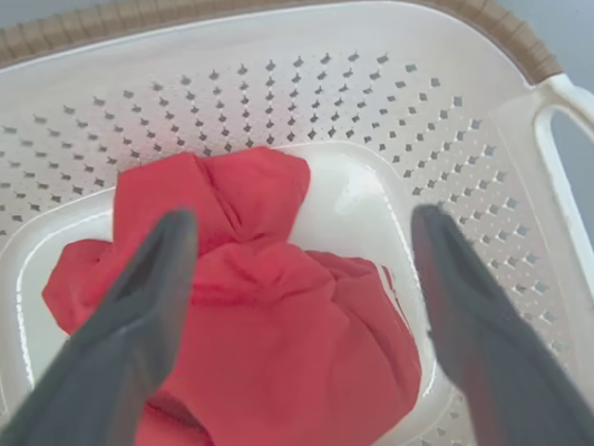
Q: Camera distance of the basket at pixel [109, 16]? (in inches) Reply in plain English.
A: The distance between the lens and the basket at pixel [109, 16] is 7.9 inches.
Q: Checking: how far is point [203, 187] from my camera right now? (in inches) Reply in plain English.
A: The camera depth at point [203, 187] is 11.8 inches.
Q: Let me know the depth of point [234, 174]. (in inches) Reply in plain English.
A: As far as I can tell, point [234, 174] is 12.6 inches from the camera.
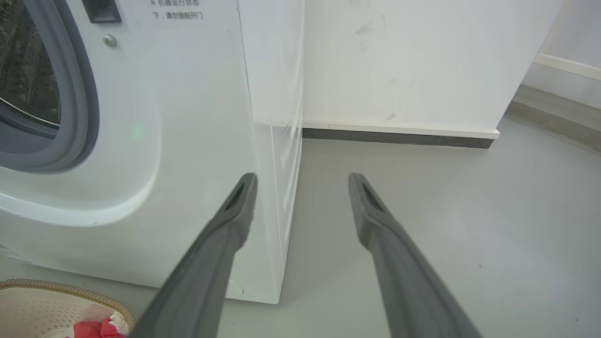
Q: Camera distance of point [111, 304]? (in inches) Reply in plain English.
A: The distance between the lens and point [111, 304] is 12.0 inches.
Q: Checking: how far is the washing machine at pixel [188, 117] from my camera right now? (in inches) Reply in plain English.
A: The camera depth at the washing machine at pixel [188, 117] is 6.9 inches.
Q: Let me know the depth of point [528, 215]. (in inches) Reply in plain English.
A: As far as I can tell, point [528, 215] is 23.9 inches from the camera.
